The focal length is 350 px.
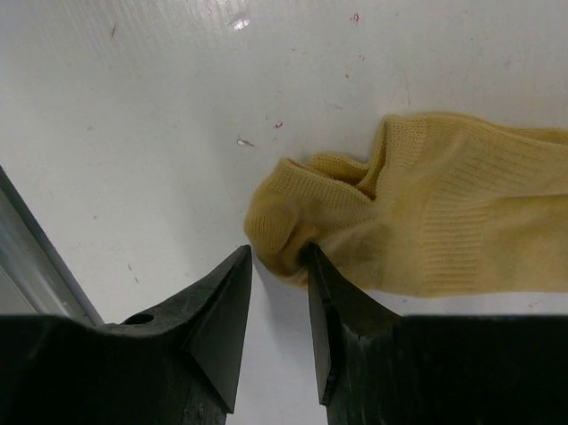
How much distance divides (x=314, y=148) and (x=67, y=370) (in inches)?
4.23

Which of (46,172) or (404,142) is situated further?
(46,172)

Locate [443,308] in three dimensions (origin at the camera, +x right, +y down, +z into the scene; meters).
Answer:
(0.072, 0.044, 0.158)

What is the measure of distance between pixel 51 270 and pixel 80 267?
0.017 meters

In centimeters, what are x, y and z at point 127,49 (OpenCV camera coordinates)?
(-5.5, -5.7, 12.3)

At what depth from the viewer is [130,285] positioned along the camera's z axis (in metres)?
0.177

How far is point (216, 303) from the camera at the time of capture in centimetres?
9.1

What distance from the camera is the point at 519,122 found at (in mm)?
117

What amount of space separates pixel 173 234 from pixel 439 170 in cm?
11.3

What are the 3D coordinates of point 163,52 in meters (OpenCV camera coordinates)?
(-0.042, -0.056, 0.122)

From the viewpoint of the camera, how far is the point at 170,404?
65 mm

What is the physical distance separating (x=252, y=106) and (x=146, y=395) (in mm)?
98

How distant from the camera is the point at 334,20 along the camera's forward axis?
110mm

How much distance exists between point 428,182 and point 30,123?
0.155 metres

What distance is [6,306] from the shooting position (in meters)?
0.193

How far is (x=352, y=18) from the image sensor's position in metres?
0.109

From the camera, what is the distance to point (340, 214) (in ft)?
0.418

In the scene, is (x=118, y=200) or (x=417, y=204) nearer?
(x=417, y=204)

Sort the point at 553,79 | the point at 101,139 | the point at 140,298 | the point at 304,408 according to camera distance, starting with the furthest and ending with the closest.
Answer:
the point at 304,408, the point at 140,298, the point at 101,139, the point at 553,79

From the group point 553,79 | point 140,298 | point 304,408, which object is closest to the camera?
point 553,79

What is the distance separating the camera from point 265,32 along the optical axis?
114 mm

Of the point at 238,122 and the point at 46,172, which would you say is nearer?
the point at 238,122

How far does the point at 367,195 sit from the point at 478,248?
0.049 metres
